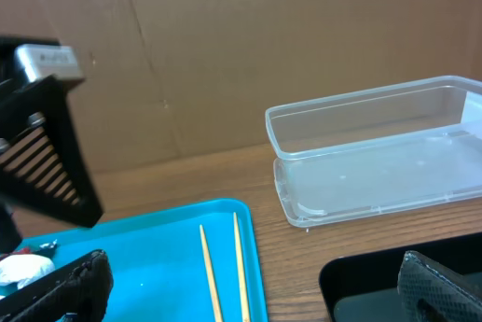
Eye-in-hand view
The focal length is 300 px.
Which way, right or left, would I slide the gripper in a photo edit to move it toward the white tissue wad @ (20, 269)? Left
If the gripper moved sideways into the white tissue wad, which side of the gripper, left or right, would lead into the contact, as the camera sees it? Left
